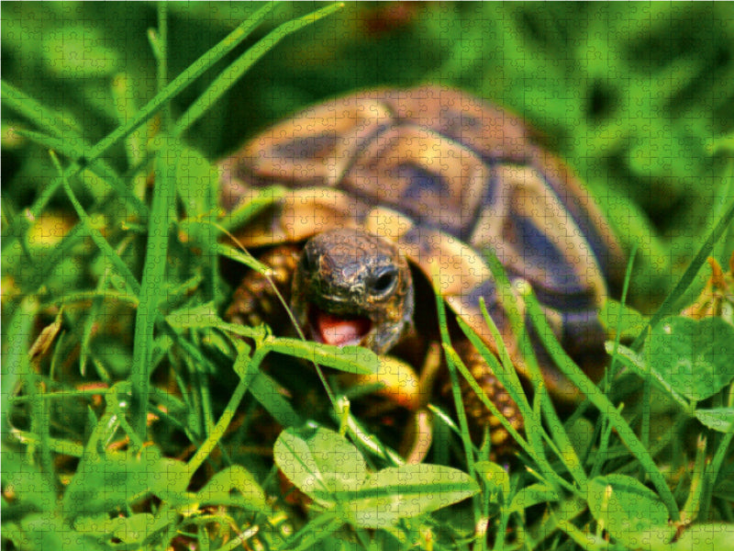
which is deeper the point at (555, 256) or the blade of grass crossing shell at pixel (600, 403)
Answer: The point at (555, 256) is the farther one.
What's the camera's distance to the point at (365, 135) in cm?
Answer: Roughly 22.5 cm.
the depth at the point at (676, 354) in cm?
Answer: Close to 17.1 cm.
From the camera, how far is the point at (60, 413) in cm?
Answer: Its depth is about 17.9 cm.
